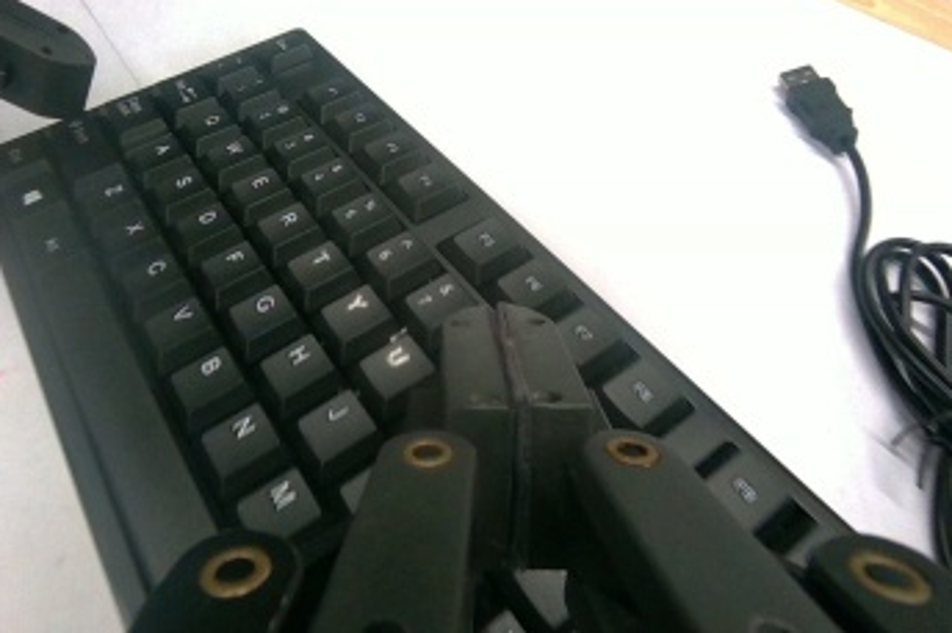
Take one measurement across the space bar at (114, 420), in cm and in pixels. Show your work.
Physical size ≈ 1.5 cm
Opposite edges: (89, 431), (153, 404)
Size in the image = √((153 - 89)² + (431 - 404)²) = 69 px
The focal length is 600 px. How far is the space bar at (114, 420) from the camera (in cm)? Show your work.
Depth = focal length × physical size / size in the image = 600 × 1.5 / 69 = 13.0 cm
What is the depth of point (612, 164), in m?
0.214
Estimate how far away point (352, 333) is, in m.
0.146
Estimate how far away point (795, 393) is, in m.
0.160
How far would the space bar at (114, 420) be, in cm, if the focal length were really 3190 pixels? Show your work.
Depth = focal length × physical size / size in the image = 3190 × 1.5 / 69 = 69.3 cm
